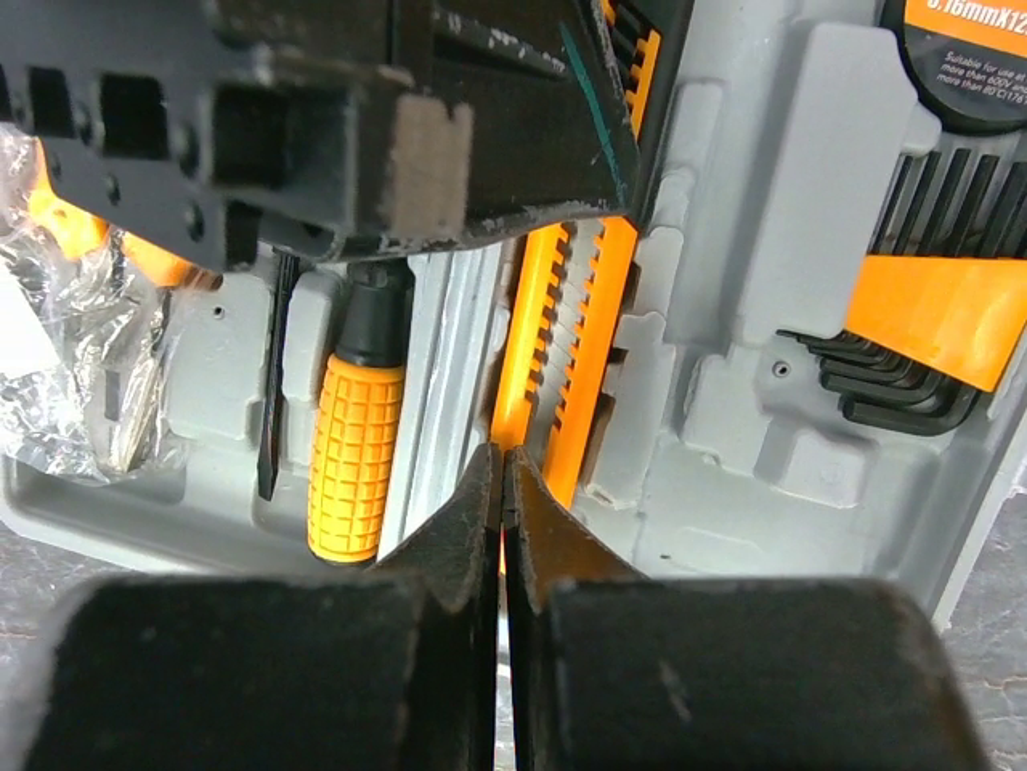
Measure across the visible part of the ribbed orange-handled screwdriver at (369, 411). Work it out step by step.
Physical size: about 2.0 cm
Edge pixels: (319, 403), (398, 416)
Apparent size = sqrt((398 - 319)^2 + (416 - 403)^2) = 80 px
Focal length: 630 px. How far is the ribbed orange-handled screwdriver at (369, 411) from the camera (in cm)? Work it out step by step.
Distance from the camera = focal length * physical size / apparent size = 630 * 2.0 / 80 = 15.8 cm
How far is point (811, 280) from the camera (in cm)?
13.5
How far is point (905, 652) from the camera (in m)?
0.032
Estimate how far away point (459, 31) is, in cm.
7.0
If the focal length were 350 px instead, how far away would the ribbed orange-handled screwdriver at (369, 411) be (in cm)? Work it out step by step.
Distance from the camera = focal length * physical size / apparent size = 350 * 2.0 / 80 = 8.8 cm
